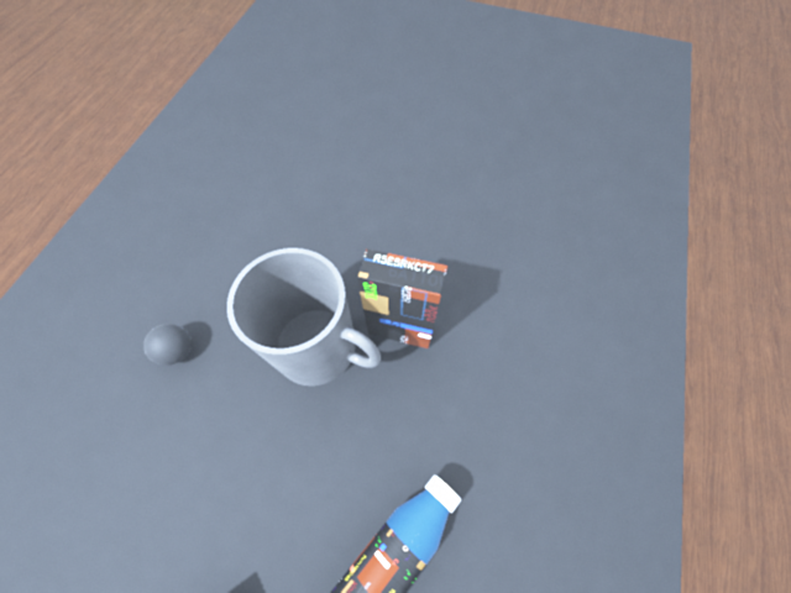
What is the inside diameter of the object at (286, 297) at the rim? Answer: 0.086 m
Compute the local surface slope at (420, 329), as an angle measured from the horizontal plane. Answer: 90 degrees
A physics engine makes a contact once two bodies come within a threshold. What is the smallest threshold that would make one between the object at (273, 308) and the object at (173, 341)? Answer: 0.082 m
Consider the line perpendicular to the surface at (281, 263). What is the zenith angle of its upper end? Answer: 89 degrees
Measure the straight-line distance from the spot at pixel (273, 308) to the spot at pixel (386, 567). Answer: 0.246 m
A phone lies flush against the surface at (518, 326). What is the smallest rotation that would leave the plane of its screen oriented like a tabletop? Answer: 0 degrees
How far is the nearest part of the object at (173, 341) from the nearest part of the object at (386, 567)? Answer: 0.255 m
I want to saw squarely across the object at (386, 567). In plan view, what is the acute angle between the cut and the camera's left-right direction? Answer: 42 degrees
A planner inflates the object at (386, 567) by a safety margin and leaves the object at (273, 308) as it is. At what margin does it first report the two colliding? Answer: 0.110 m
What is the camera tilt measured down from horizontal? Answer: 65 degrees
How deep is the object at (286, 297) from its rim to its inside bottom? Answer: 0.119 m
